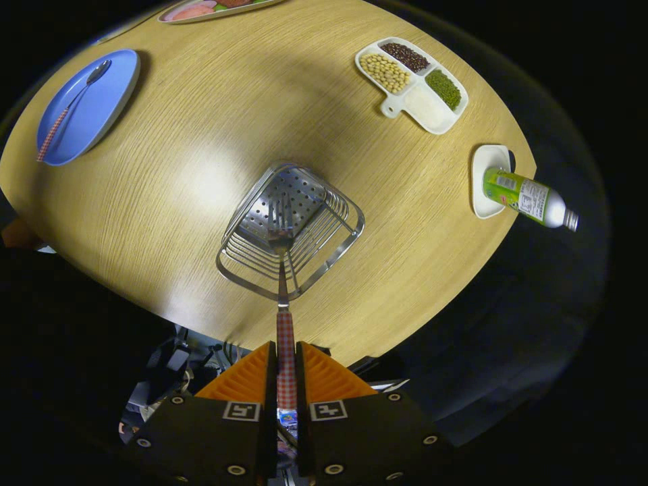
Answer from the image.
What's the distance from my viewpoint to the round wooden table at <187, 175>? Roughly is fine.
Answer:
19 centimetres
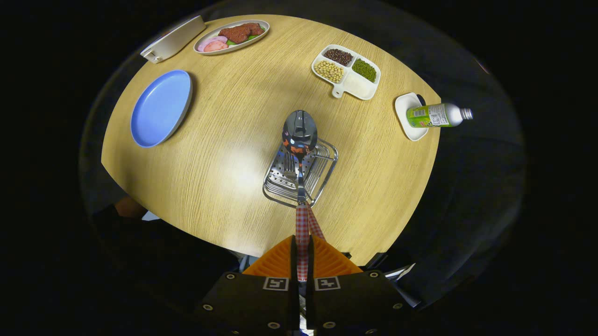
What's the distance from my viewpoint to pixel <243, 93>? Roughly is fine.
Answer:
24 centimetres
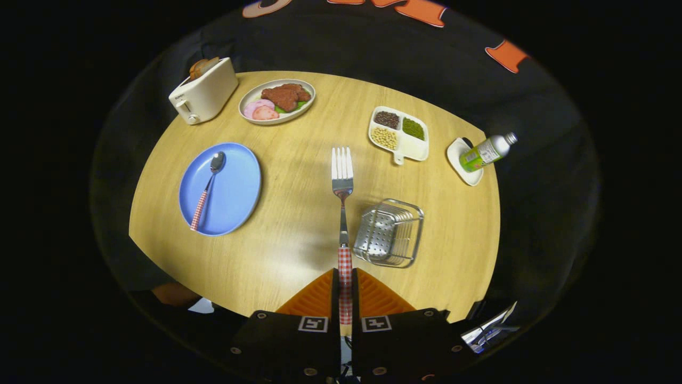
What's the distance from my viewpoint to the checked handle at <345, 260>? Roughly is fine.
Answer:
14 centimetres
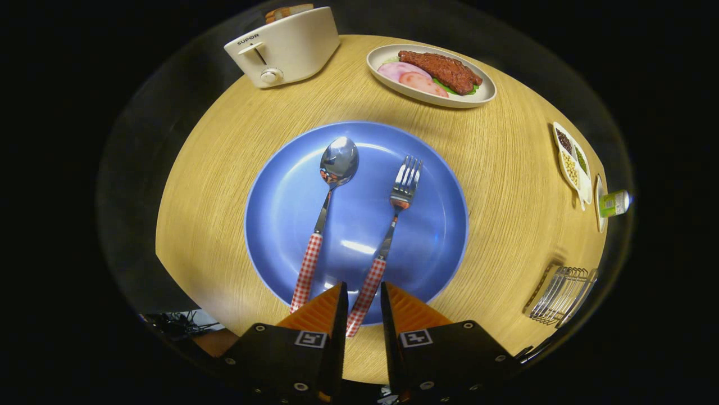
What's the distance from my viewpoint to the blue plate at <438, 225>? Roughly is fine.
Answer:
16 centimetres
